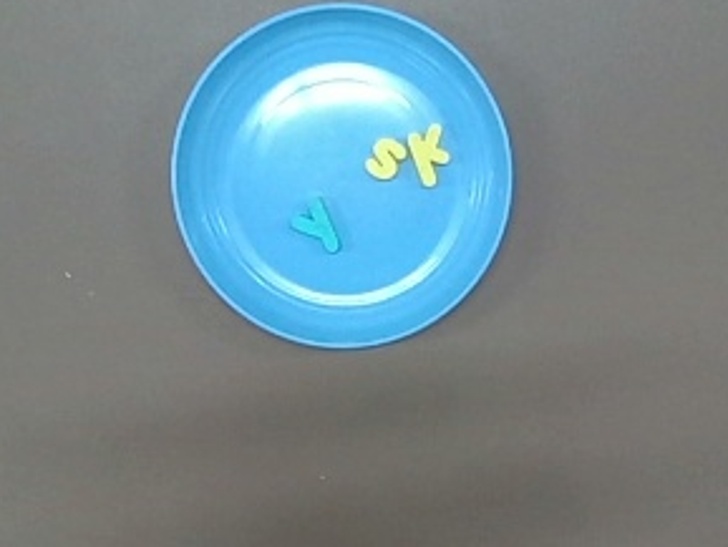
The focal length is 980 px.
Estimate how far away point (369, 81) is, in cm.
57.2
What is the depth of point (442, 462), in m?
0.630
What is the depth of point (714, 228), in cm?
60.1
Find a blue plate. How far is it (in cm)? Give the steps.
Position in the image: (341, 162)
Endpoints: (172, 176), (512, 176)
Apparent span = 512 - 172 = 340 px
Actual span ≈ 19.8 cm
Depth = focal length * actual span / apparent span = 980 * 19.8 / 340 = 57.1 cm
